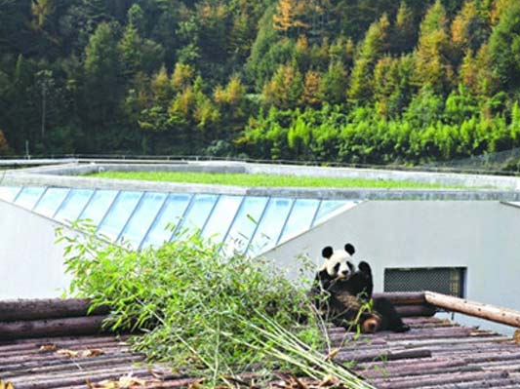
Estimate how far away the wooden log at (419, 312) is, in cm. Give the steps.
Endpoints: (397, 311), (437, 310)
True size: about 36.2 cm
Apparent size = sqrt((437 - 397)^2 + (311 - 310)^2) = 40 px
Focal length: about 950 px
Depth = focal length * true size / apparent size = 950 * 36.2 / 40 = 859.8 cm
